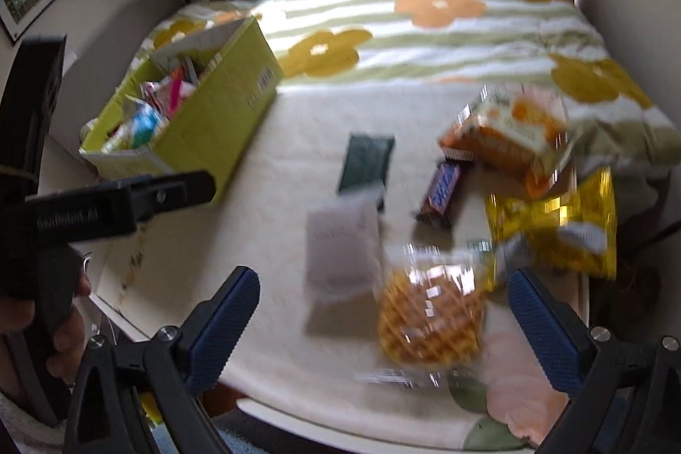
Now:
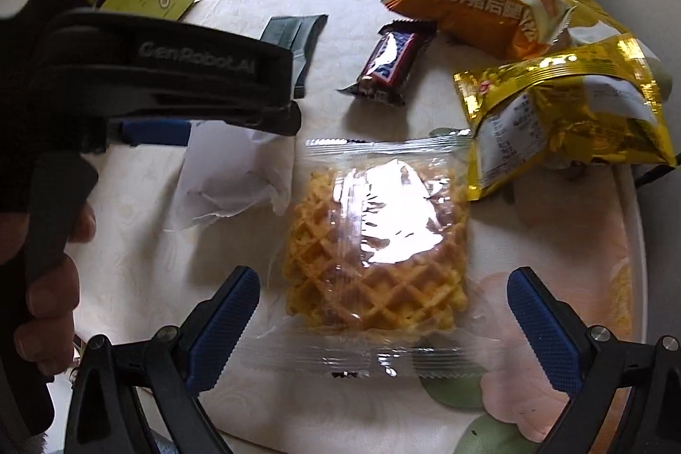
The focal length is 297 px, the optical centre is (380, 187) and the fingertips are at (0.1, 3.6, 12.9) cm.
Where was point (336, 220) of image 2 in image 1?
[409, 301]
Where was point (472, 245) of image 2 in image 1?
[486, 316]
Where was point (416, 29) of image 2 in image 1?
[460, 164]
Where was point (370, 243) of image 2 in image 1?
[428, 316]
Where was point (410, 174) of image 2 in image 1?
[451, 274]
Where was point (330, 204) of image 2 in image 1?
[405, 292]
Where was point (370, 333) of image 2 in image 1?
[426, 364]
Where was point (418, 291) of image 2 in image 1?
[453, 343]
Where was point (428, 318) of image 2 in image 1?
[456, 357]
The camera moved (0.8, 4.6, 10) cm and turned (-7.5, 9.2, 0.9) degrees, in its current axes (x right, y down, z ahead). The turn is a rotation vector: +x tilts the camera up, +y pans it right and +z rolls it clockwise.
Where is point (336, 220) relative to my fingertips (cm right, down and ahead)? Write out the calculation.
Same point in image 1: (409, 301)
Lens distortion: too large to triangulate
Depth by eye: about 13.0 cm
Right of the camera = (x - centre x) * depth / focal length = (336 - 380) * 13.0 / 297 = -1.9 cm
Down from the camera = (y - centre y) * depth / focal length = (220 - 187) * 13.0 / 297 = 1.4 cm
Offset = (right, down, depth) - fingertips = (-1.9, 1.4, 13.0) - (0.1, 3.6, 12.9) = (-2.0, -2.2, 0.1) cm
Between the fingers? no
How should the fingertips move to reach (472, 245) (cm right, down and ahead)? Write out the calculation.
Same point in image 1: (486, 316)
Lens distortion: too large to triangulate
Depth by eye: about 13.5 cm
Right of the camera: about 4.4 cm
Down from the camera: about 2.8 cm
Offset = (right, down, depth) - fingertips = (4.4, 2.8, 13.5) - (0.1, 3.6, 12.9) = (4.3, -0.8, 0.6) cm
Between the fingers? maybe
